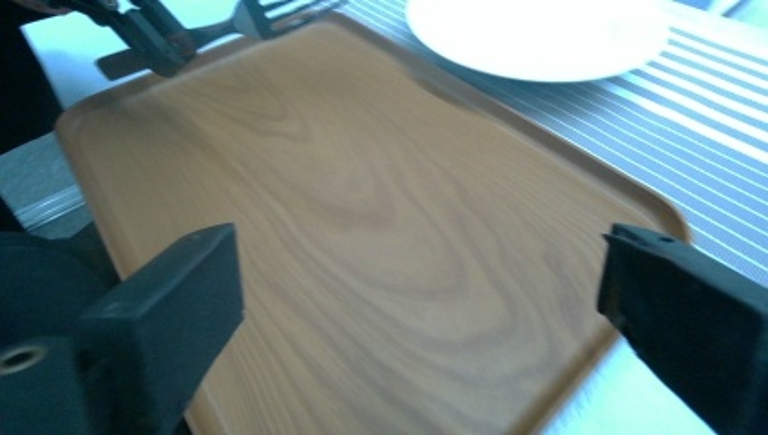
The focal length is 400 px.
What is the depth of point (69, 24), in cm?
40.7
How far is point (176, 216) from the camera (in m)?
0.249
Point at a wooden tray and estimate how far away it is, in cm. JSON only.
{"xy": [422, 212], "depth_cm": 24.1}
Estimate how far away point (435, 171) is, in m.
0.263
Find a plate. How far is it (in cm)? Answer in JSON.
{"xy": [531, 40], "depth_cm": 35.0}
